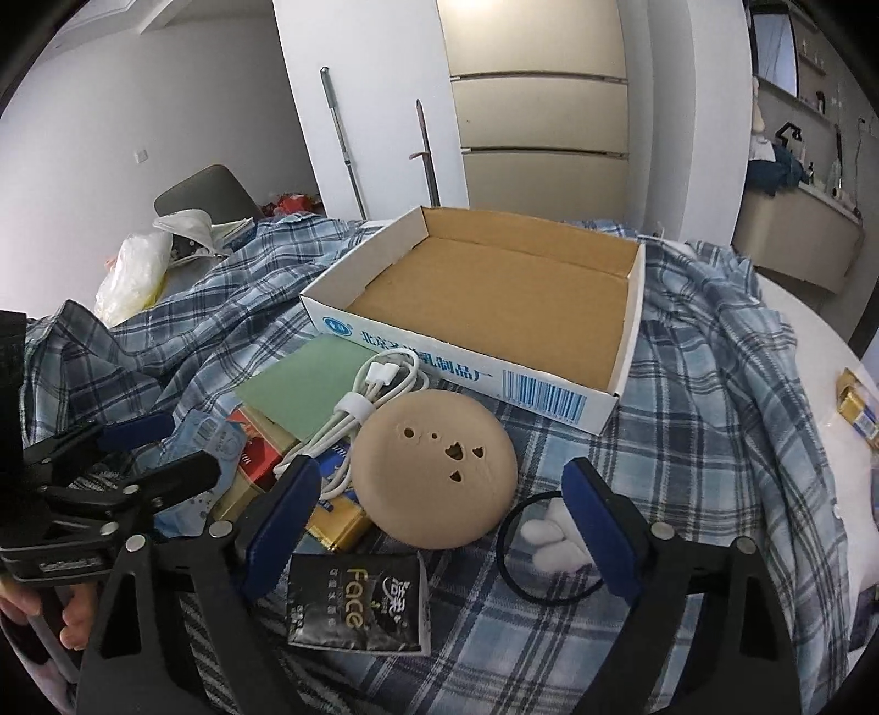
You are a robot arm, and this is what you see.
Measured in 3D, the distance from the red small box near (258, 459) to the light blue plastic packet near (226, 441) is 22 millimeters.
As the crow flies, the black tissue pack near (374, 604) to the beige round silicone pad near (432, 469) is 69 millimeters.
